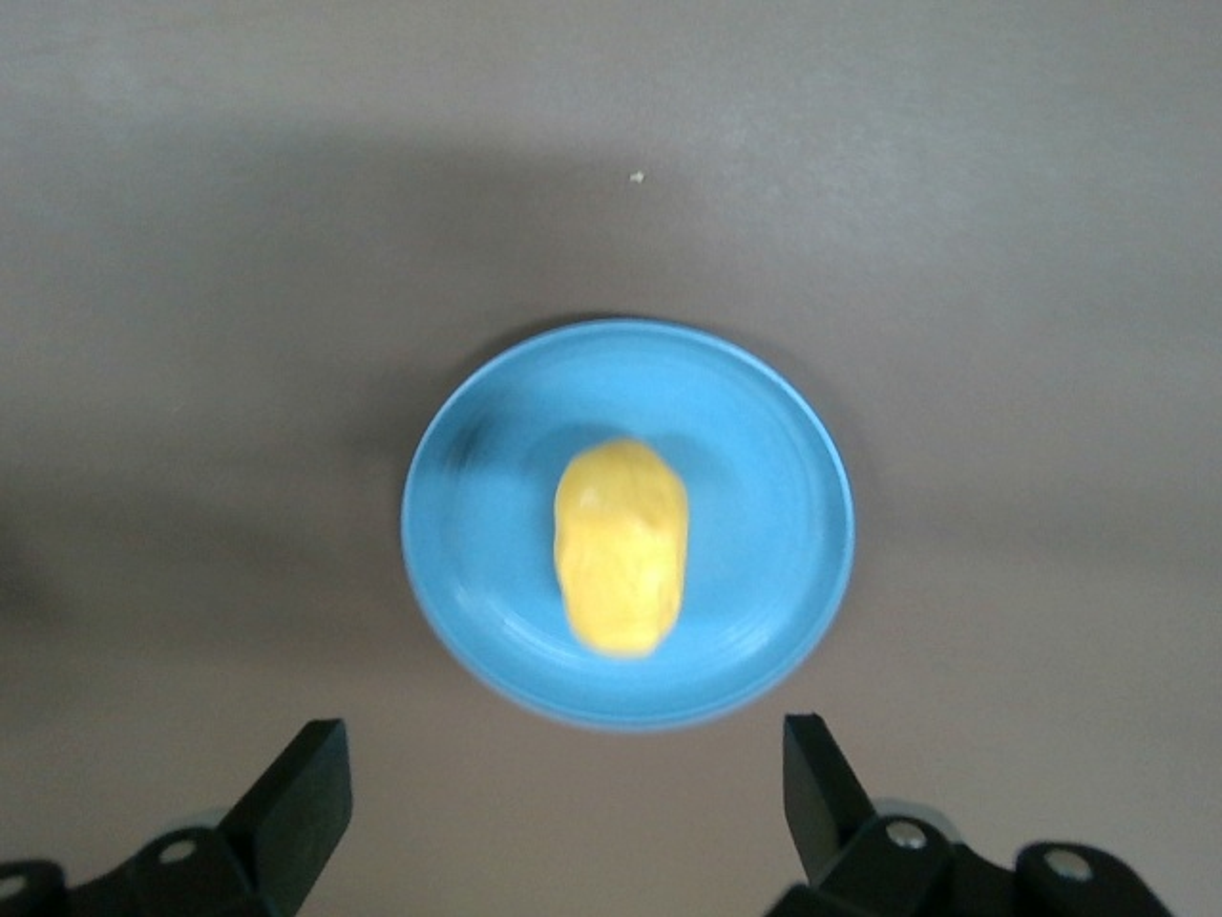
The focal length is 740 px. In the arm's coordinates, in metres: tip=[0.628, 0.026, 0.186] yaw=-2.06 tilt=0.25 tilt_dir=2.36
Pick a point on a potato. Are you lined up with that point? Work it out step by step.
Potato: pixel (623, 543)
Spot straight below the gripper: (607, 497)
Gap right in the picture ≈ 0.006 m
Gap up in the picture ≈ -0.017 m
Picture right, in the arm's axes = (cos(yaw), sin(yaw)) = (cos(-2.06), sin(-2.06)) = (-0.470, -0.883)
Picture up, in the arm's axes = (-sin(yaw), cos(yaw)) = (0.883, -0.470)
Move = gap right × picture right + gap up × picture up = 0.006 × (-0.470, -0.883) + (-0.017) × (0.883, -0.470) = (-0.018, 0.003) m
Goal = tip + move = (0.628, 0.026) + (-0.018, 0.003) = (0.610, 0.029) m
Length of the move = √((-0.018)² + 0.003²) = 0.018 m
Lined up (within 0.02 m)? 0.018 < 0.02, so yes
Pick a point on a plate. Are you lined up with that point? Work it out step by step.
Plate: pixel (762, 516)
Spot straight below the gripper: (607, 497)
Gap right in the picture ≈ 0.066 m
Gap up in the picture ≈ -0.026 m
Picture right, in the arm's axes = (cos(yaw), sin(yaw)) = (cos(-2.06), sin(-2.06)) = (-0.470, -0.883)
Picture up, in the arm's axes = (-sin(yaw), cos(yaw)) = (0.883, -0.470)
Move = gap right × picture right + gap up × picture up = 0.066 × (-0.470, -0.883) + (-0.026) × (0.883, -0.470) = (-0.054, -0.046) m
Goal = tip + move = (0.628, 0.026) + (-0.054, -0.046) = (0.574, -0.020) m
Length of the move = √((-0.054)² + (-0.046)²) = 0.071 m
Lined up (within 0.02 m)? 0.071 ≥ 0.02, so no
